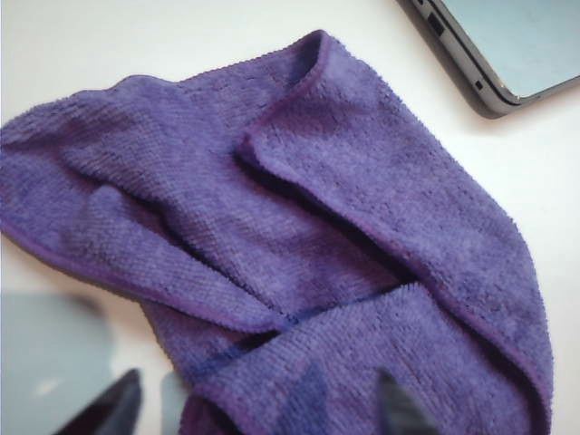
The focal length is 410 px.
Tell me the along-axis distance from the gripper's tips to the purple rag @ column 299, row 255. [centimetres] 8
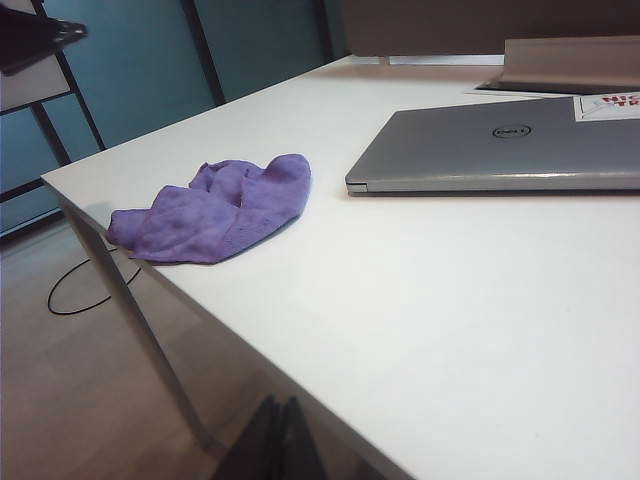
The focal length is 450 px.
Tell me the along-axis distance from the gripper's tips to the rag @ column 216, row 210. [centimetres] 36
